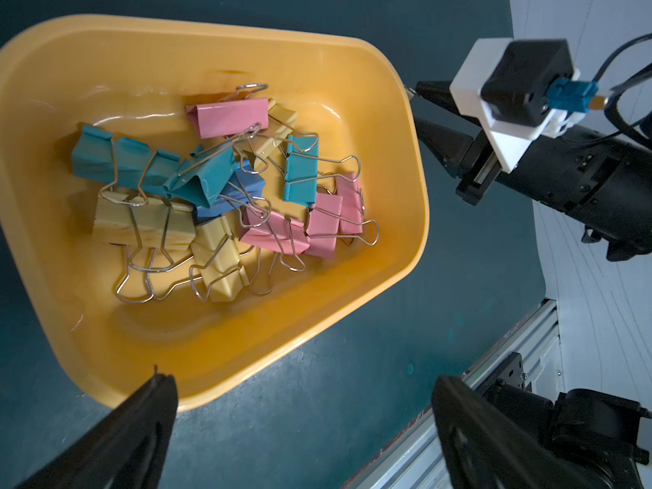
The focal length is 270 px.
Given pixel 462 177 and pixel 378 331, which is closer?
pixel 462 177

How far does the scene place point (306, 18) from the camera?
23.3 centimetres

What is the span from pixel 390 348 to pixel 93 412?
0.821 feet

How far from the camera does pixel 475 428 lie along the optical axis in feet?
0.252

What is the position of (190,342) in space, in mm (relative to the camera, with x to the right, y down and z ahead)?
(-84, 57, 165)

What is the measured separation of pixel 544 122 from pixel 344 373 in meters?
0.226

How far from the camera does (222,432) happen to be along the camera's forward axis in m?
0.193

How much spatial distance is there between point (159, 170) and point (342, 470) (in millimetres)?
282

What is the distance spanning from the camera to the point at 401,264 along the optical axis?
0.218 meters

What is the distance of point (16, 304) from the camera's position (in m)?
0.128

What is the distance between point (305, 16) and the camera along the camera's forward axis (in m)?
0.233

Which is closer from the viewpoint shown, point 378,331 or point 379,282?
point 379,282

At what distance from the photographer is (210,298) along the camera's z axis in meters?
0.181

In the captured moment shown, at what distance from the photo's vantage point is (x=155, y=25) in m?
0.112

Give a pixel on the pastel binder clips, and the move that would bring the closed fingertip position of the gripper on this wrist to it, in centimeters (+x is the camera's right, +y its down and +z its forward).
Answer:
(214, 190), offset (-5.8, -7.7, 5.7)

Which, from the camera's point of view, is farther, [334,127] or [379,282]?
[334,127]

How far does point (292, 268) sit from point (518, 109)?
16.5cm

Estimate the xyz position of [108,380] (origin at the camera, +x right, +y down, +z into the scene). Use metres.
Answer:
(-0.089, 0.052, 0.106)
